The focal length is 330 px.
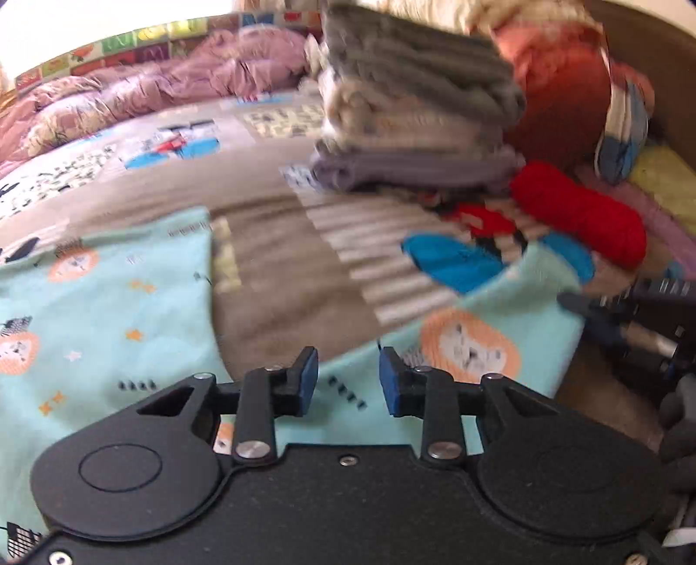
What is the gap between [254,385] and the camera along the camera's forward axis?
3.44 inches

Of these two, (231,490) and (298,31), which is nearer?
(231,490)

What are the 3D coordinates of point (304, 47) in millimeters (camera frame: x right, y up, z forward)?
(-184, 941, 1059)

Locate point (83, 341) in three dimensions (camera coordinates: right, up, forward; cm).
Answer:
(-18.3, -4.3, 16.5)

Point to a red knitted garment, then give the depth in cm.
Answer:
(579, 212), 29.3 cm

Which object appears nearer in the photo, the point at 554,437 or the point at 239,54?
the point at 554,437

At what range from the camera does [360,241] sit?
27.9cm

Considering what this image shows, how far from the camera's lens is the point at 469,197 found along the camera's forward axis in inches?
14.59

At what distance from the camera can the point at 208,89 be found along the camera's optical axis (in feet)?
3.245

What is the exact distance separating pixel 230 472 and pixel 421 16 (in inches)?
29.33

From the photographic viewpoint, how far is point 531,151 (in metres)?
0.429

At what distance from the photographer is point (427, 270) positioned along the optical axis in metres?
0.249

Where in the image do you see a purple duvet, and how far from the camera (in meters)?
(143, 83), 0.873 meters

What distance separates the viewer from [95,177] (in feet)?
1.405

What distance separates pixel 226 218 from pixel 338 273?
142 millimetres

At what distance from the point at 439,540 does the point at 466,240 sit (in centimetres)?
28.1

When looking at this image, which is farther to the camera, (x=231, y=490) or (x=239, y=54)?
(x=239, y=54)

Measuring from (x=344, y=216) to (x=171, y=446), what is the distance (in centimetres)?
27.8

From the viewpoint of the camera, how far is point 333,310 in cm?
21.4
